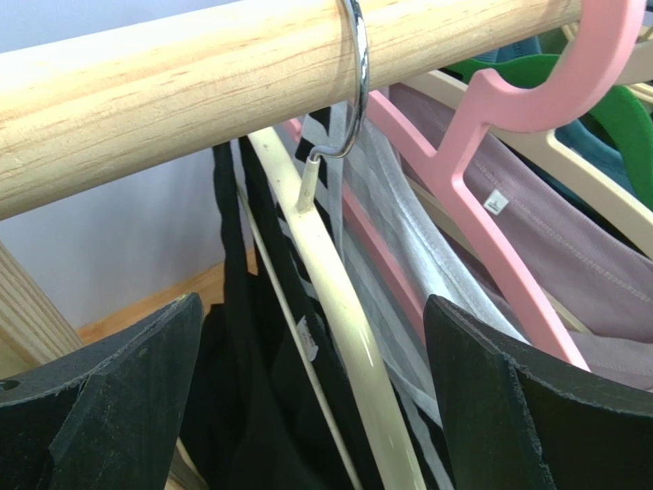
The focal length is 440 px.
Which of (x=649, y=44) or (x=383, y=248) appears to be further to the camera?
(x=383, y=248)

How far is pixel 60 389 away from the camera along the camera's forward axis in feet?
0.22

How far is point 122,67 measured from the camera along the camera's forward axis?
0.277 feet

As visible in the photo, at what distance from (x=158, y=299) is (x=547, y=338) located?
59.8 centimetres

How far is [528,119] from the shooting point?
0.17m

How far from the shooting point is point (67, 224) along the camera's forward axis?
48.0cm

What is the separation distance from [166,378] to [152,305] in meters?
0.60

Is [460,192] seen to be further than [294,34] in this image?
Yes

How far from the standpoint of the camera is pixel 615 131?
26.3 centimetres

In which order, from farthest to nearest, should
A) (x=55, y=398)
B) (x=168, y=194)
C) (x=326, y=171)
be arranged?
1. (x=168, y=194)
2. (x=326, y=171)
3. (x=55, y=398)

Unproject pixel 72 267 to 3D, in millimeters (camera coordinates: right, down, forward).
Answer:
(-312, 28, 530)

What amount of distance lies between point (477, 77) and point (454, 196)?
54 millimetres

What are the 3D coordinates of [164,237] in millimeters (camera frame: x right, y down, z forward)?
(-220, -10, 592)

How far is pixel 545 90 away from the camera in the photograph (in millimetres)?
157

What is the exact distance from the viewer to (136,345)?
0.09 meters

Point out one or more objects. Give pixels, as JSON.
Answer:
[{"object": "pink hanger", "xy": [527, 103]}, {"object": "black fabric", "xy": [252, 337]}]

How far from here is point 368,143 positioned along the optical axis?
27.4cm

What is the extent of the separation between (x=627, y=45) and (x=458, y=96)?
0.14 m
